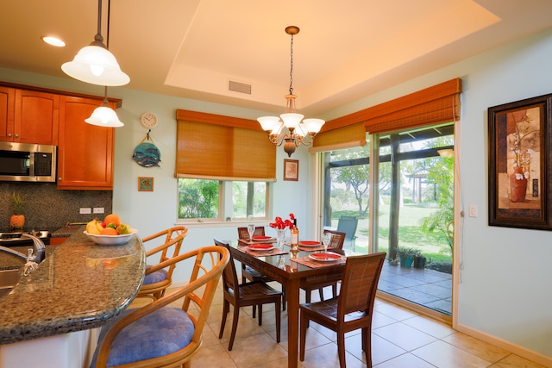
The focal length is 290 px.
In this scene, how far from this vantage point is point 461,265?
2816mm

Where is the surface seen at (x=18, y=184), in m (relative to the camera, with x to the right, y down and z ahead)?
(-2.80, 0.00, 3.20)

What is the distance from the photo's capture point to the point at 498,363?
7.41 feet

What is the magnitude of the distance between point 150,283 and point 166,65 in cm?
220

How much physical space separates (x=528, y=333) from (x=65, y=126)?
469 centimetres

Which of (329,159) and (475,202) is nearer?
(475,202)

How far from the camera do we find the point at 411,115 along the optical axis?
3.26 m

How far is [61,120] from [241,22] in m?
2.15

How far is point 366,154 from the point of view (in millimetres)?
4027

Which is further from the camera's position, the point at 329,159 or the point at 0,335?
the point at 329,159

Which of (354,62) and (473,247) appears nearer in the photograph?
(473,247)

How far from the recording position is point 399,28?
2854 millimetres

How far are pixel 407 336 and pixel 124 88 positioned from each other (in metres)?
4.18

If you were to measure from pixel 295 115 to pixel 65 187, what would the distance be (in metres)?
2.57

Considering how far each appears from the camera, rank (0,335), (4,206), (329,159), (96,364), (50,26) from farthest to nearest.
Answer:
(329,159) → (4,206) → (50,26) → (96,364) → (0,335)

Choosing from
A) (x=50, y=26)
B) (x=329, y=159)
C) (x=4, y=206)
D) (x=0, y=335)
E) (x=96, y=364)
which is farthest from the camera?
(x=329, y=159)

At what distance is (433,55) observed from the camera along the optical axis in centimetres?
278

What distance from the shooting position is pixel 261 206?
187 inches

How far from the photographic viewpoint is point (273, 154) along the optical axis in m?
4.73

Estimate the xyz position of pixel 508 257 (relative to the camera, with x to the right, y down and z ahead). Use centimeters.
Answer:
(197, 62, 249)

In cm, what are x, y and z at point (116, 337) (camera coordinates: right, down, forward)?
(-65, 63, 120)

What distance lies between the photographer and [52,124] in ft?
10.1

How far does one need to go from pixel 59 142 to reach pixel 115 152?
0.63 meters
